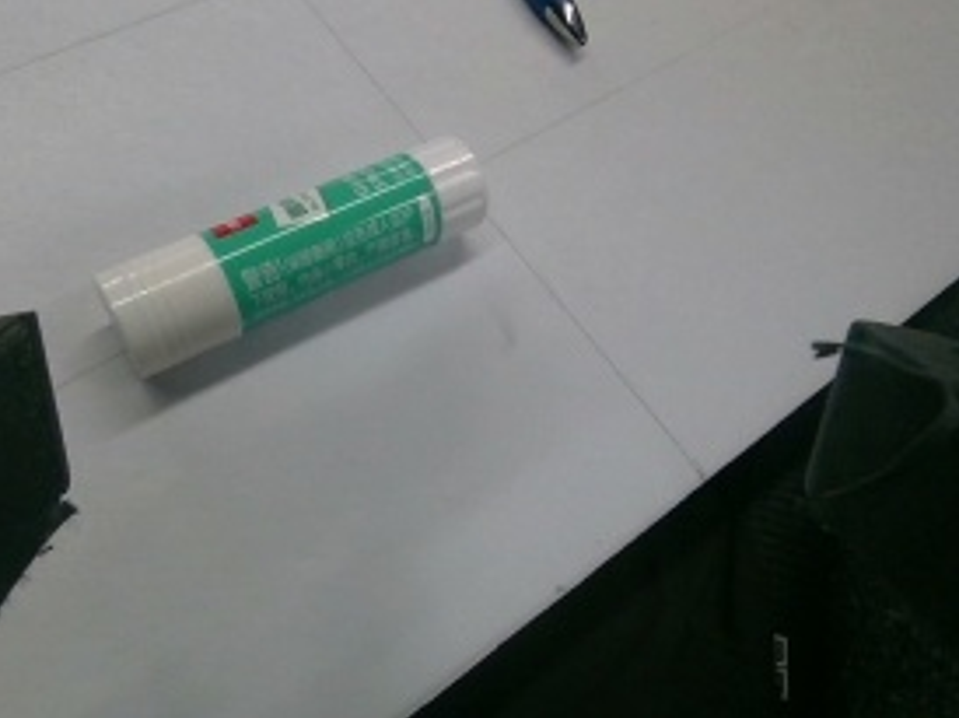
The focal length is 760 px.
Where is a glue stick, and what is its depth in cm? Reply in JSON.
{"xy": [197, 292], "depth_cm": 16.8}
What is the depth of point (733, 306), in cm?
21.5
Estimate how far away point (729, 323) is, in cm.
21.2
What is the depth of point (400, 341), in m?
0.195
